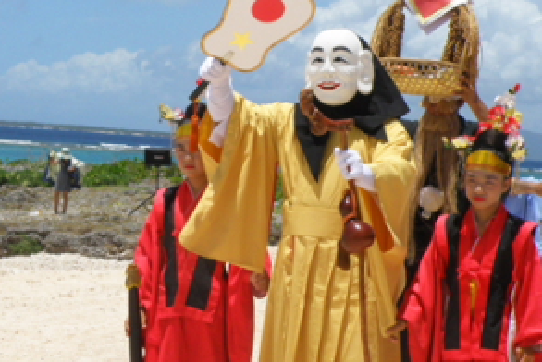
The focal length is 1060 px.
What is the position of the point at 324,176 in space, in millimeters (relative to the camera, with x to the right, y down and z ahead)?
(258, -22, 5067)

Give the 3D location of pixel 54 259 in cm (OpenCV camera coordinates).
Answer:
(-300, 109, 1473)

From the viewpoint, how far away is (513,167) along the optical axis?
5059mm

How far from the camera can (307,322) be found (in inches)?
196

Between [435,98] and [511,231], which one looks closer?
[511,231]

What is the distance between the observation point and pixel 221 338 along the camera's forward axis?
18.4 ft

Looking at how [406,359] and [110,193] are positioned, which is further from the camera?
[110,193]

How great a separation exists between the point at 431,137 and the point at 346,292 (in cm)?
154

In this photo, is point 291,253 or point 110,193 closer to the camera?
point 291,253

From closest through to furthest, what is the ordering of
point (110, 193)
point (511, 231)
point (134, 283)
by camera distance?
point (511, 231), point (134, 283), point (110, 193)

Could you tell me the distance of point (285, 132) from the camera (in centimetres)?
525

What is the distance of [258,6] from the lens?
4.75 m

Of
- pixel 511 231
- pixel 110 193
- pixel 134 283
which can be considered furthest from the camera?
pixel 110 193

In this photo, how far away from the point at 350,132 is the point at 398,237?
1.89 ft

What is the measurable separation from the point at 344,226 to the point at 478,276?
654 mm

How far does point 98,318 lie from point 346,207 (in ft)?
21.6

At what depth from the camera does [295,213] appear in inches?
202

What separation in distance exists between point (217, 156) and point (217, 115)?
0.24 metres

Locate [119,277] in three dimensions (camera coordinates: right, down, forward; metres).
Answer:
(-1.97, 1.26, 13.74)

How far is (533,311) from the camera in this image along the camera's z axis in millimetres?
4681

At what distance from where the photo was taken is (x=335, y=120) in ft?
16.8

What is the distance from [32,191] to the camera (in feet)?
68.7

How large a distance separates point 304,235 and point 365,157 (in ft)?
1.56
